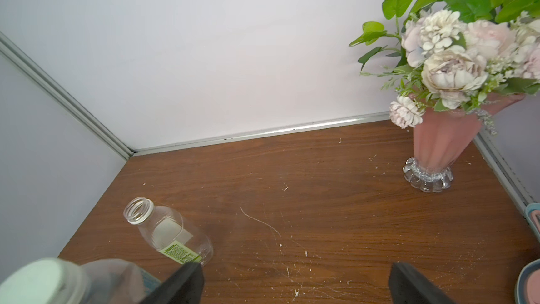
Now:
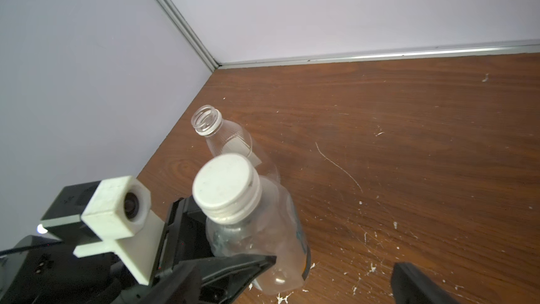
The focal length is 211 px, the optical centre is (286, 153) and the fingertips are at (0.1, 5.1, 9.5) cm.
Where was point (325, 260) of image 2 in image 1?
[261, 303]
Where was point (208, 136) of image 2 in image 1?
[141, 223]
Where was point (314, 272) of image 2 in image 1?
out of view
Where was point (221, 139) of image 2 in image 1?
[152, 223]
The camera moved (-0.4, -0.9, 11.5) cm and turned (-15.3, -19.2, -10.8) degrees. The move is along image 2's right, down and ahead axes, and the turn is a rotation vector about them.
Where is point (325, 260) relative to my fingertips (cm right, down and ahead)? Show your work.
Match in image 1: (261, 303)
Lens distortion: small, but non-square pixels can throw off triangulation
Depth by eye ≈ 32.2 cm
Right of the camera ≈ 5.9 cm
Down from the camera ≈ 15.3 cm
From the fingertips = (right, down, depth) − fingertips = (5.9, 15.3, 32.2) − (0.1, 5.1, 9.5) = (5.8, 10.2, 22.7) cm
Between the fingers? no
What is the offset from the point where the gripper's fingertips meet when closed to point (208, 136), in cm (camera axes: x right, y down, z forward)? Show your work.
Match in image 1: (141, 223)
Lens distortion: small
Corrected for the turn = (141, 223) rotated by (15.3, 19.2, 10.8) degrees = (228, 141)
Parallax in x = 228 − 208 = 20 px
Pixels from centre = 228 − 286 = -58 px
Depth = (focal length × move right − pixels from centre × move ahead) / parallax = (211 × (-0.4) − (-58) × 11.5) / 20 = (-84.4 − (-667)) / 20 = 582.6 / 20 = 29.1 cm
Right of the camera = (x − centre x) × depth / focal length = (208 − 286) × 29.1 / 211 = -10.8 cm
Down from the camera = (y − centre y) × depth / focal length = (136 − 153) × 29.1 / 211 = -2.3 cm
From the fingertips = (right, down, depth) − fingertips = (-10.8, -2.3, 29.1) − (0.1, 5.1, 9.5) = (-10.9, -7.4, 19.6) cm
Between the fingers? no
